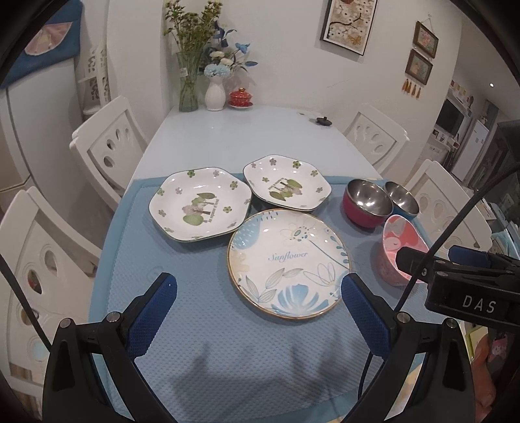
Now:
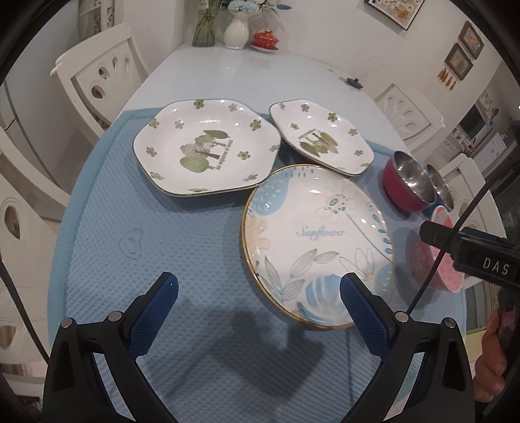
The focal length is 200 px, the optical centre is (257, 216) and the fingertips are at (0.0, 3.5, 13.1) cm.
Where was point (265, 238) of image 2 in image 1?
[245, 264]
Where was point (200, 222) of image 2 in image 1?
[201, 259]
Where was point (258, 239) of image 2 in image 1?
[240, 265]
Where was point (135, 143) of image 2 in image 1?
[150, 208]
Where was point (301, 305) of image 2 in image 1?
[274, 306]
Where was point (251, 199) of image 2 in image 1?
[232, 239]
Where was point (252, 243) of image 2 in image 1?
[235, 268]
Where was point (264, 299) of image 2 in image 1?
[249, 304]
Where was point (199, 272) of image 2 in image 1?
[203, 291]
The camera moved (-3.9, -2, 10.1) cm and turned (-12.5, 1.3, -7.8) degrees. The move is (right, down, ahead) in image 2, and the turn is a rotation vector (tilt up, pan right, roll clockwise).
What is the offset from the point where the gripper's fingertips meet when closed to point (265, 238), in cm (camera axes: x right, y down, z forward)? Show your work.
Match in image 1: (245, 264)
Lens distortion: small
With the camera's turn undone = (245, 264) rotated by (12.5, -1.3, 7.8) degrees = (237, 217)
Shift in x = 237 − 265 = -28 px
Pixels from centre = 237 − 257 = -20 px
Depth = (focal length × move right − pixels from centre × move ahead) / shift = (200 × (-3.9) − (-20) × 10.1) / (-28) = (-780 − (-202)) / (-28) = -578 / (-28) = 20.6 cm
Right of the camera = (x − centre x) × depth / focal length = (265 − 257) × 20.6 / 200 = 0.8 cm
Down from the camera = (y − centre y) × depth / focal length = (238 − 216) × 20.6 / 200 = 2.3 cm
From the fingertips = (right, down, depth) − fingertips = (0.8, 2.3, 20.6) − (0.0, 3.5, 13.1) = (0.8, -1.2, 7.5) cm
If I closed now, would that point be between the fingertips? no
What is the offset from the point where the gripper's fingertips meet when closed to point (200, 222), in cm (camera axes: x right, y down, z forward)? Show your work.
Match in image 1: (201, 259)
Lens distortion: too large to triangulate
Depth ≈ 20.8 cm
Right of the camera ≈ -6.2 cm
Down from the camera ≈ 0.6 cm
From the fingertips = (right, down, depth) − fingertips = (-6.2, 0.6, 20.8) − (0.0, 3.5, 13.1) = (-6.2, -2.9, 7.7) cm
If I closed now, would that point be between the fingertips? no
